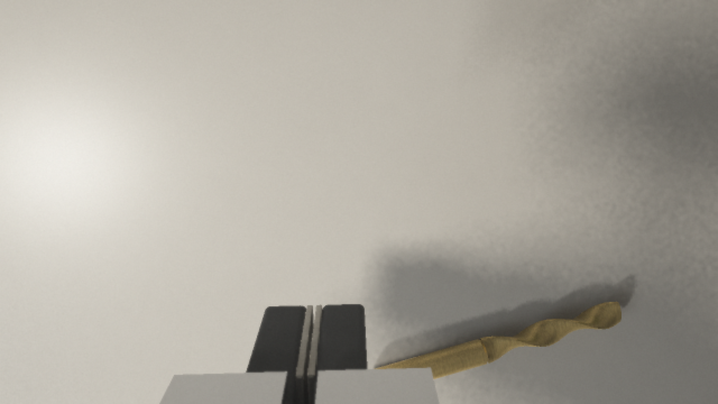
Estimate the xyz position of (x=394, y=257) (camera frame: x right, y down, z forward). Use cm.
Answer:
(1.2, 1.9, 17.9)

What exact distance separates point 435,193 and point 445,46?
4.9cm

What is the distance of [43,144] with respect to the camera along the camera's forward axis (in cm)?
16.5

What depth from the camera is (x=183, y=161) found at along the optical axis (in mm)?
169

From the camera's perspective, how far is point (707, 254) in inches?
7.46

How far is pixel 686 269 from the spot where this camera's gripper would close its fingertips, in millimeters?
144

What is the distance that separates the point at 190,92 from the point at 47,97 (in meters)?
0.043

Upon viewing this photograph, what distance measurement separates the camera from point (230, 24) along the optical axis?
0.544ft

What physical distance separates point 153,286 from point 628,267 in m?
0.165

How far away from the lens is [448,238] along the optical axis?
180 mm

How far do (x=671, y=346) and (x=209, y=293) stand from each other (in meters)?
0.167

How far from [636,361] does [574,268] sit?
0.043 m

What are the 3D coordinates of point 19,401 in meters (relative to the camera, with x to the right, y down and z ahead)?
(-0.112, 0.066, 0.174)

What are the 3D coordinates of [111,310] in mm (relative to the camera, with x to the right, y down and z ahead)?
(-81, 36, 173)

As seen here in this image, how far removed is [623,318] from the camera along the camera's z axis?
0.189m

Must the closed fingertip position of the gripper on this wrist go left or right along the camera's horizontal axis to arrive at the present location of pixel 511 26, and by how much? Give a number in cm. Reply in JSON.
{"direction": "right", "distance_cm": 6.0}

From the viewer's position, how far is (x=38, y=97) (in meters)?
0.163

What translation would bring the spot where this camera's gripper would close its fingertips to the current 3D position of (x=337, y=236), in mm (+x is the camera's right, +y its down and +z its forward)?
(3, -21, 53)

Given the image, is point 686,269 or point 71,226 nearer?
point 71,226

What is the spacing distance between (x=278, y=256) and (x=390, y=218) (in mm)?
40

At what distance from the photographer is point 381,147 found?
17.5 cm

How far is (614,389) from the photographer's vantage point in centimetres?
19.2
